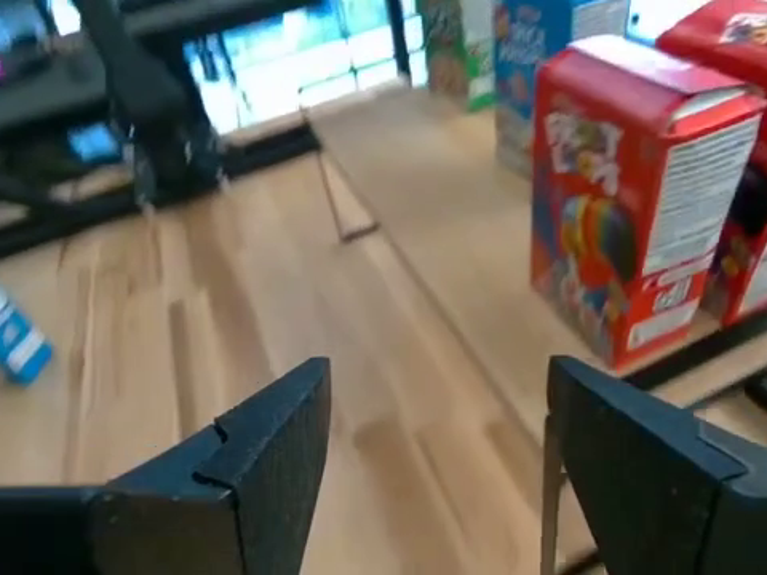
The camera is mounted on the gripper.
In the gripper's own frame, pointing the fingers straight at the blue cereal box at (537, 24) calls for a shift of 6.9 centimeters to the right and 9.3 centimeters up.
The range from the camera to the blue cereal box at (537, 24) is 29.3 centimeters.
